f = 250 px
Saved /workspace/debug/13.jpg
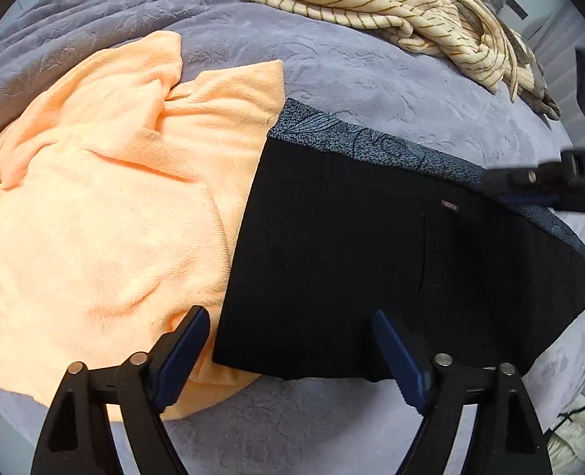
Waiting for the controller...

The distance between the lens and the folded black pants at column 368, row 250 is 6 inches.
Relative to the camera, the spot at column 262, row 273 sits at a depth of 5 inches.
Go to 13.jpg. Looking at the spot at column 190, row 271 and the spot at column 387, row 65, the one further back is the spot at column 387, row 65.
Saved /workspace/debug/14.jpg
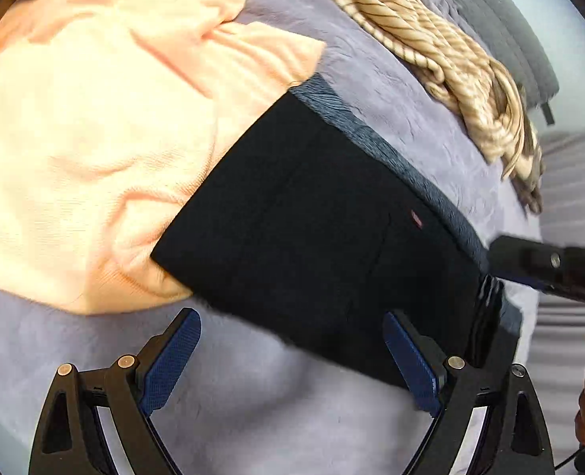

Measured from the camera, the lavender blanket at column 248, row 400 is 5 inches away.
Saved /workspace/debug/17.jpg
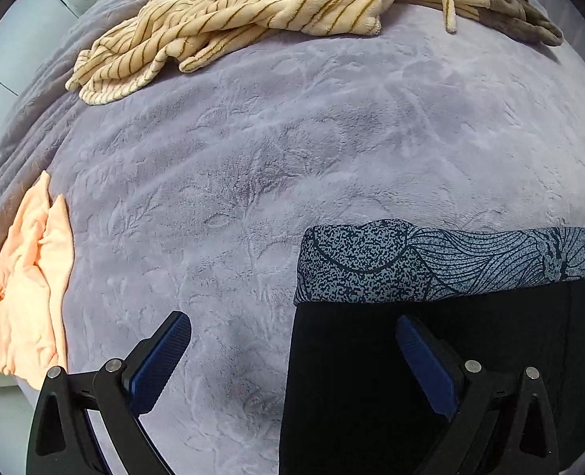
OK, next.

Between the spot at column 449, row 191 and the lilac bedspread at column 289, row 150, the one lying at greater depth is the lilac bedspread at column 289, row 150.
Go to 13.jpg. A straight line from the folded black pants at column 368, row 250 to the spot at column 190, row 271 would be 4 inches long.
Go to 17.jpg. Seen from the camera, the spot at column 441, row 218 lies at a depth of 5 inches.
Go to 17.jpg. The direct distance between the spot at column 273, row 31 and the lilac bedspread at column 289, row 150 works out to 7 inches.
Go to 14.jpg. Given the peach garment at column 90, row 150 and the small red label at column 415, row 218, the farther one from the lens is the small red label.
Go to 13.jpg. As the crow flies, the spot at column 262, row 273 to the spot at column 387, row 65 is 10 inches.
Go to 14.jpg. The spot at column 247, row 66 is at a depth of 6 inches.
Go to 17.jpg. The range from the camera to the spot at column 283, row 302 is 6 inches.
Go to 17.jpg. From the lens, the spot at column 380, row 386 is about 4 inches away.
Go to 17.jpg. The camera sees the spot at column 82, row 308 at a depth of 8 inches.
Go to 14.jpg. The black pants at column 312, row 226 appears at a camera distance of 6 inches.
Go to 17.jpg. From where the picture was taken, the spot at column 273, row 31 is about 8 inches away.
